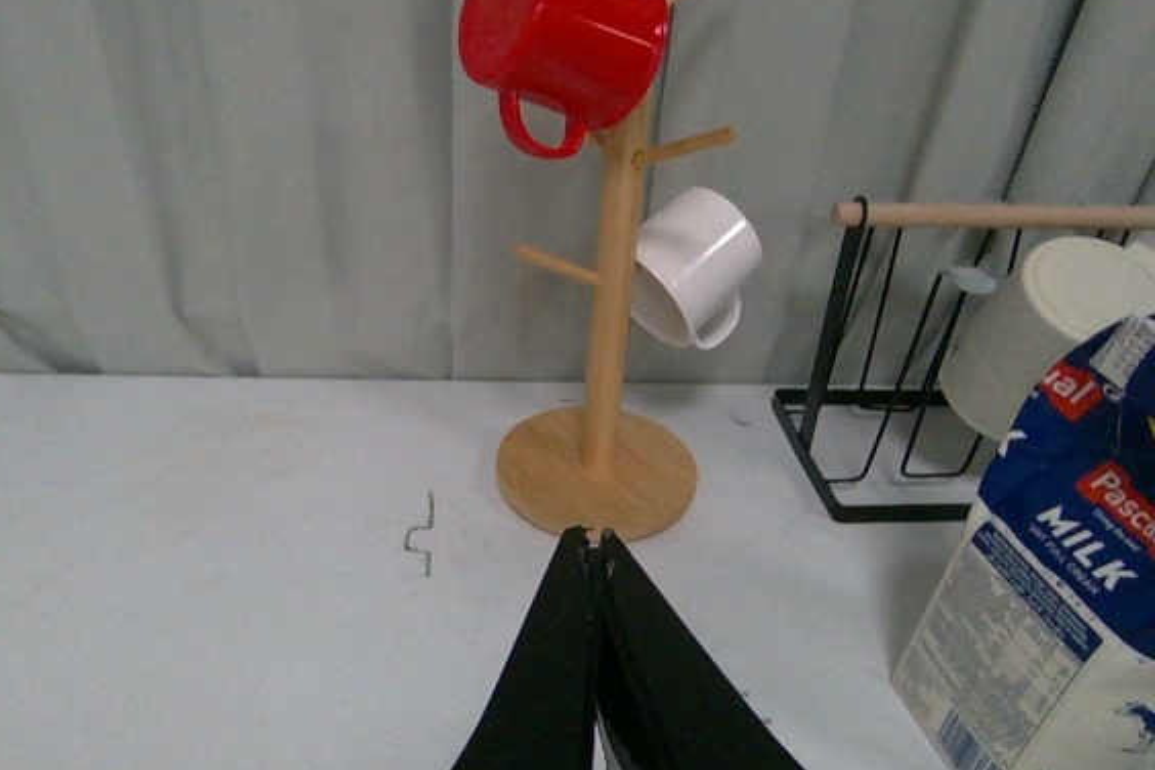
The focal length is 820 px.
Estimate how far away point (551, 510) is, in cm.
48.2
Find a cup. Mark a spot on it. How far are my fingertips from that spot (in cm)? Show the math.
Where the fingertips would meet: at (571, 535), depth: about 10.2 cm
Cup: at (562, 27), depth: about 33.3 cm
Forward = object depth - fingertip depth = 33.3 - 10.2 = 23.1 cm
Right of the fingertips: about 1.7 cm
Down from the fingertips: about -15.8 cm
Distance = sqrt(forward^2 + right^2 + down^2) = sqrt(23.1^2 + 1.7^2 + (-15.8)^2) = 28.0 cm
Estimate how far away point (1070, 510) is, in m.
0.312
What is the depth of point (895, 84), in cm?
49.0
